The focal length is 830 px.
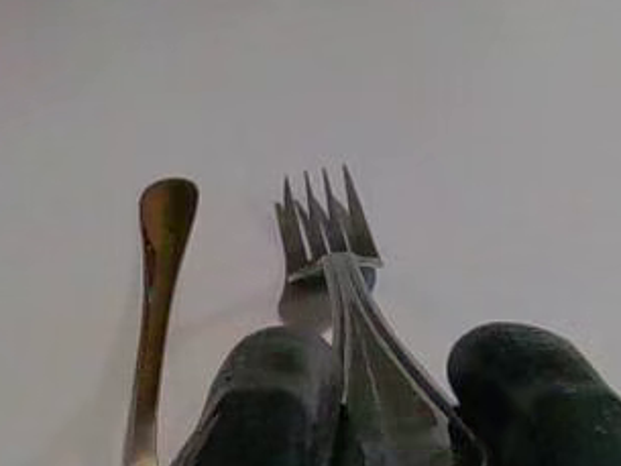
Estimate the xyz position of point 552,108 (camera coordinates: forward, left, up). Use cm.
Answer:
(29.1, -8.5, 4.3)

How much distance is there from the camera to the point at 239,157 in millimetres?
271

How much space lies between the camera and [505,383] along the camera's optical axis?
0.084m

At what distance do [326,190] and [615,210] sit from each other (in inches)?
3.28

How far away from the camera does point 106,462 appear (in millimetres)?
166

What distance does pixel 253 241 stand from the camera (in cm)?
22.8

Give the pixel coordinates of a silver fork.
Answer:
(334, 237)

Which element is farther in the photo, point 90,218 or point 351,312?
point 90,218

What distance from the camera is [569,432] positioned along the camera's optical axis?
0.073m

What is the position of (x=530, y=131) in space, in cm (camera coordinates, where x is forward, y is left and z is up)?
(27.6, -7.3, 3.4)

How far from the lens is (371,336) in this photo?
11.6 cm

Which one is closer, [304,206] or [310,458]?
[310,458]

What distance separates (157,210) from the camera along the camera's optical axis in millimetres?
246

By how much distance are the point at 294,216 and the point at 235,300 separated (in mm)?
39

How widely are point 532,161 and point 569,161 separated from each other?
0.011 metres

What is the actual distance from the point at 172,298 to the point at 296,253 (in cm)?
3.5

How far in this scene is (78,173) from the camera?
27.1cm

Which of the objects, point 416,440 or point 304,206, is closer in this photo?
point 416,440
